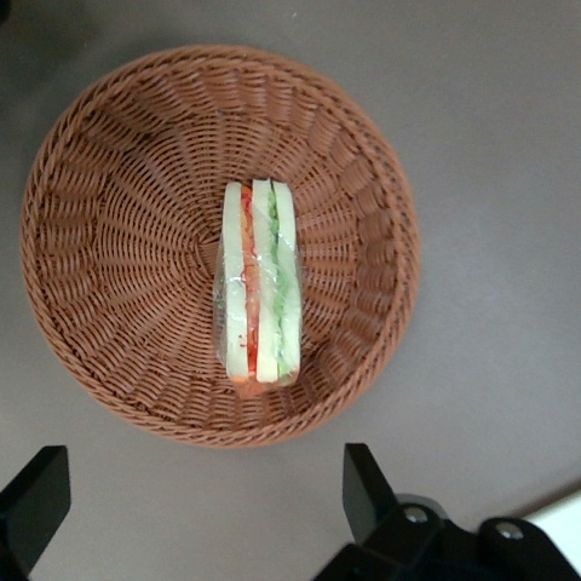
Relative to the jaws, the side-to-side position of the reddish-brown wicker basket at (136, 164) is 0.09 metres to the left.
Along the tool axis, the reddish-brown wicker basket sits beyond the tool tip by 0.23 metres.
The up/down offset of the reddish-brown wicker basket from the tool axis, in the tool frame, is 0.12 metres up.
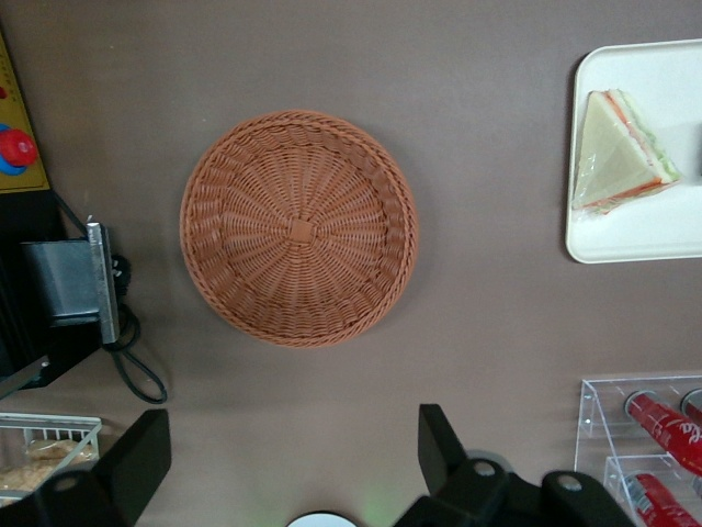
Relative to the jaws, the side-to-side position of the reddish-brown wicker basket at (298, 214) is 0.06 metres to the left.
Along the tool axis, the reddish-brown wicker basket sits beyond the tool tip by 0.41 metres.
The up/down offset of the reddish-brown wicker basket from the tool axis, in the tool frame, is 0.06 metres up.
